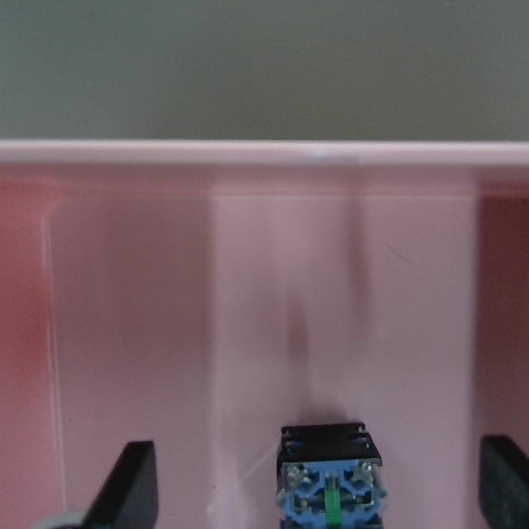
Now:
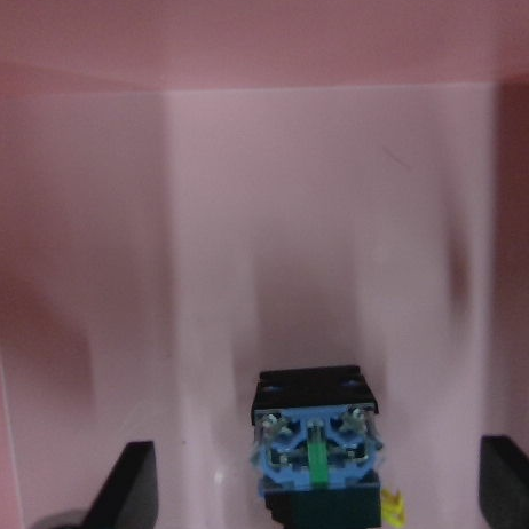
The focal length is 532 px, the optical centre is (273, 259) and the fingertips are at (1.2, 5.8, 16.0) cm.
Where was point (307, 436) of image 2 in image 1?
[324, 485]
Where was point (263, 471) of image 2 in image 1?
[287, 513]
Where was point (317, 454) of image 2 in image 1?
[333, 500]
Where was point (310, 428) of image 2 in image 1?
[327, 478]
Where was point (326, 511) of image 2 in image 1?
out of view
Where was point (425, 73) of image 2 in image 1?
[422, 192]
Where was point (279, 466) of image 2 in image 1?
[301, 509]
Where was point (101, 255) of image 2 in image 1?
[151, 322]
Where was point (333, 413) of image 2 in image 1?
[346, 466]
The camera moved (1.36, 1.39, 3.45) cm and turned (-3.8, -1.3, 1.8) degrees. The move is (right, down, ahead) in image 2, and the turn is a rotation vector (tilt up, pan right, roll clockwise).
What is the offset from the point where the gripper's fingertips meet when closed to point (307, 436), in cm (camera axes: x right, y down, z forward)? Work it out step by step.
Same point in image 1: (324, 485)
Lens distortion: small
Corrected for the turn = (324, 485) rotated by (3.8, 1.3, -1.8) degrees = (341, 443)
Disparity in x = 341 - 307 = 34 px
Pixels from centre = 341 - 273 = 68 px
Depth = (focal length * move right - pixels from centre * move ahead) / disparity = (532 * 1.36 - 68 * 3.45) / 34 = (723.52 - 234.6) / 34 = 488.92 / 34 = 14.4 cm
Right of the camera = (x - centre x) * depth / focal length = (307 - 273) * 14.4 / 532 = 0.9 cm
Down from the camera = (y - centre y) * depth / focal length = (436 - 259) * 14.4 / 532 = 4.8 cm
From the fingertips = (right, down, depth) - fingertips = (0.9, 4.8, 14.4) - (1.2, 5.8, 16.0) = (-0.3, -1.0, -1.6) cm
Is that point where the fingertips would close? maybe
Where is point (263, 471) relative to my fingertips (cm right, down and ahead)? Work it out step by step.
Same point in image 1: (287, 513)
Lens distortion: small
Corrected for the turn = (287, 513) rotated by (3.8, 1.3, -1.8) degrees = (306, 470)
Disparity in x = 306 - 263 = 43 px
Pixels from centre = 306 - 273 = 33 px
Depth = (focal length * move right - pixels from centre * move ahead) / disparity = (532 * 1.36 - 33 * 3.45) / 43 = (723.52 - 113.85) / 43 = 609.67 / 43 = 14.2 cm
Right of the camera = (x - centre x) * depth / focal length = (263 - 273) * 14.2 / 532 = -0.3 cm
Down from the camera = (y - centre y) * depth / focal length = (471 - 259) * 14.2 / 532 = 5.7 cm
From the fingertips = (right, down, depth) - fingertips = (-0.3, 5.7, 14.2) - (1.2, 5.8, 16.0) = (-1.5, -0.1, -1.8) cm
Is that point where the fingertips would close? yes
